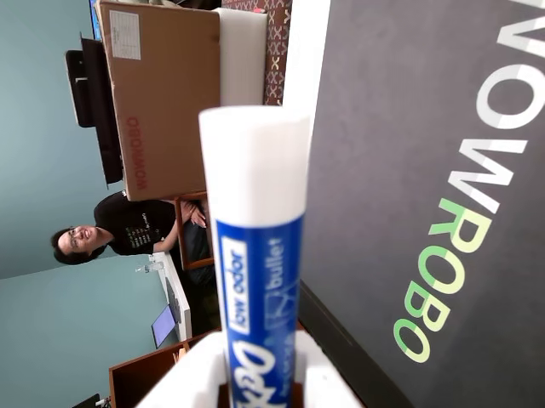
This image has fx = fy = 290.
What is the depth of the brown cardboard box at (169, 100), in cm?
58.3
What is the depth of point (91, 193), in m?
2.550
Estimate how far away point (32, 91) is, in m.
2.103
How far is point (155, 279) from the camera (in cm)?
248.4
